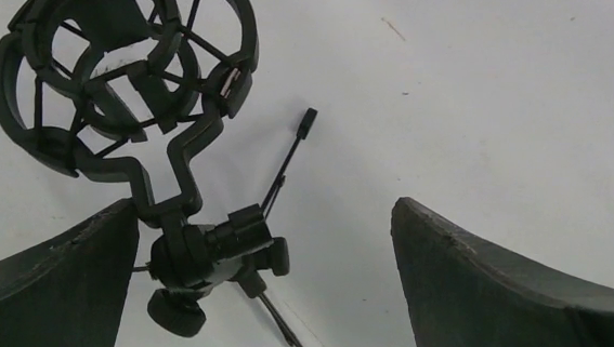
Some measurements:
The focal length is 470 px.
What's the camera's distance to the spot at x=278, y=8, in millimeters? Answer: Looks like 356 mm.
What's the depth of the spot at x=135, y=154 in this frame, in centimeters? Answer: Maybe 33.0 cm.
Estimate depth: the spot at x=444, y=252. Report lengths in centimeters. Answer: 10.8 cm from the camera.
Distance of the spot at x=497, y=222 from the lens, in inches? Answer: I'd estimate 13.0 in.
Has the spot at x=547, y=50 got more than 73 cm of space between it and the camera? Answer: Nope.
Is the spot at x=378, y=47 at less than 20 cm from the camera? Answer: Nope.
